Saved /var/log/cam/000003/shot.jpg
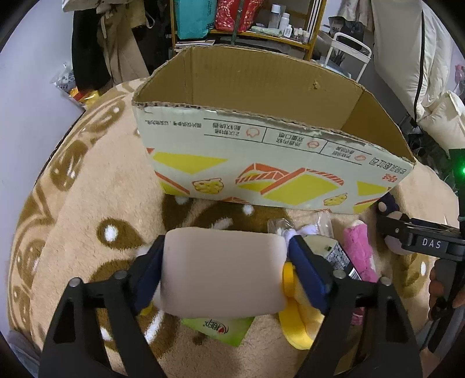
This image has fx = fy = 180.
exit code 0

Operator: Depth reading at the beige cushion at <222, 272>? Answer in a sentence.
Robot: The distance from the camera to the beige cushion at <222, 272> is 3.4 inches.
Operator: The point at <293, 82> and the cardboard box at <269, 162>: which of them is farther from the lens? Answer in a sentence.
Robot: Comparing how far the point at <293, 82> and the cardboard box at <269, 162> are from the camera, the farther is the point at <293, 82>.
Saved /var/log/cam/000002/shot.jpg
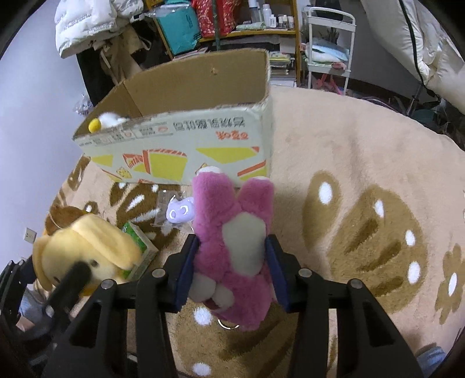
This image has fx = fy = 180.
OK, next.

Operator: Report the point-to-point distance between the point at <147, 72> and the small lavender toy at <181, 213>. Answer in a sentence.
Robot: The point at <147, 72> and the small lavender toy at <181, 213> are 8.8 inches apart.
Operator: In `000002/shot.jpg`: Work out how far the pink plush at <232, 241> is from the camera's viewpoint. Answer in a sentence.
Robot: The range from the camera to the pink plush at <232, 241> is 4.3 inches.
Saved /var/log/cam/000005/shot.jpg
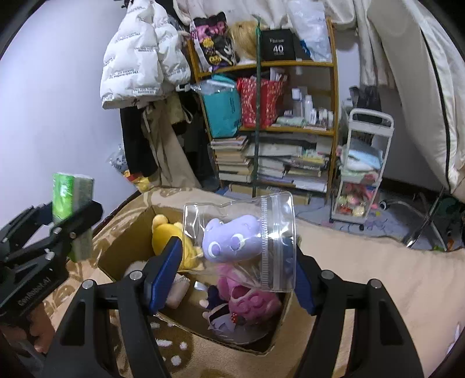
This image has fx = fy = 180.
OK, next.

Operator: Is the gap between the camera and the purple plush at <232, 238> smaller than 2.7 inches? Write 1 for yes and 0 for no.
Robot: 0
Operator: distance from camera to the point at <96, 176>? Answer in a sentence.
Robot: The range from the camera to the point at <96, 176> is 36.9 inches.
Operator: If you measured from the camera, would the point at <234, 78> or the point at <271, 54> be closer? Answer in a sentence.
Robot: In the depth comparison of the point at <234, 78> and the point at <271, 54>, the closer one is the point at <271, 54>.
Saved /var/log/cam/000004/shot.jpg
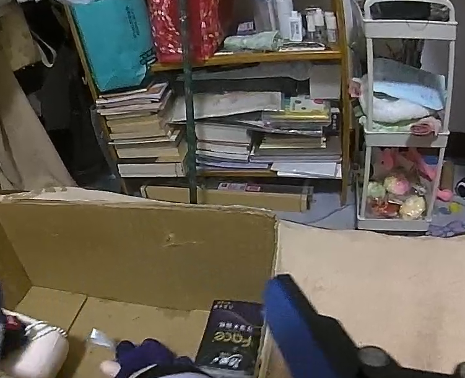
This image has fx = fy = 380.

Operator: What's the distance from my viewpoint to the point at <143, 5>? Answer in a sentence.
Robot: The camera sees the point at <143, 5> at a depth of 32.9 inches.
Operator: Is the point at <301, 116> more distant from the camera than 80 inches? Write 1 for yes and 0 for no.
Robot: 0
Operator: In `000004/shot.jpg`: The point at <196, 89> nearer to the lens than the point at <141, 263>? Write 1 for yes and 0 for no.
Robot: 0
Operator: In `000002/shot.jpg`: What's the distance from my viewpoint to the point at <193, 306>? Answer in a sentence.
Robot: The depth of the point at <193, 306> is 6.3 inches.
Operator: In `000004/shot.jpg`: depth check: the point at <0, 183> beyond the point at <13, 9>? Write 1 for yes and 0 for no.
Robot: 1
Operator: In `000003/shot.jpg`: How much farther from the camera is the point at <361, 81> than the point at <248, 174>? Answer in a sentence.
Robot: The range offset of the point at <361, 81> beyond the point at <248, 174> is 27.0 inches.
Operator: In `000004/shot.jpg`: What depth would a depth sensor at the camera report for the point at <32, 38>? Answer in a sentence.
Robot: The distance between the lens and the point at <32, 38> is 36.1 inches.
